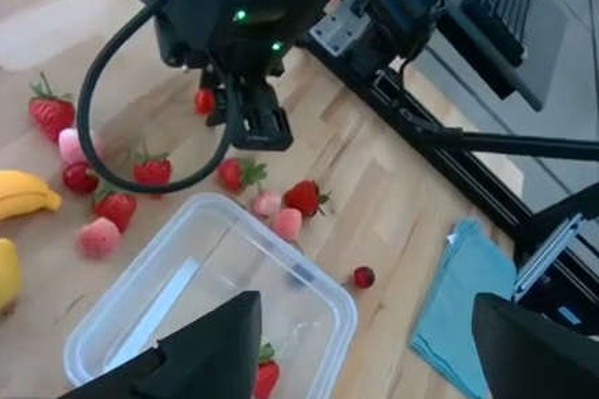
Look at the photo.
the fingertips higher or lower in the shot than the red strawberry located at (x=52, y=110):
Lower
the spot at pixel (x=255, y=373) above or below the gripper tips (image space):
Below
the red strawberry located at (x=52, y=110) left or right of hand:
Left
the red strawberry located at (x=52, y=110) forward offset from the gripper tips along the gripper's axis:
26 cm
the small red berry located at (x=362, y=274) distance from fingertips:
36 cm
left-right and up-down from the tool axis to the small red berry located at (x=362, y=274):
Right: 2 cm; down: 15 cm
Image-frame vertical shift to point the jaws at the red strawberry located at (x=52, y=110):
Up
